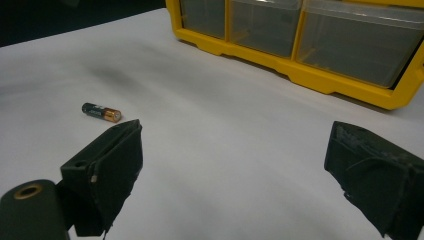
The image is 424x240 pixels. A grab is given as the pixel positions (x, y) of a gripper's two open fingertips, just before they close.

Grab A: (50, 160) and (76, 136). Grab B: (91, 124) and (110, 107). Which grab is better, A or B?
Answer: B

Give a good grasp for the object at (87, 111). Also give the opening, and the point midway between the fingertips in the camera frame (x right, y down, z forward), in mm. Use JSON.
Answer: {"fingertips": [[70, 112], [135, 119]], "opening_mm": 88, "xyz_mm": [-131, -5, 259]}

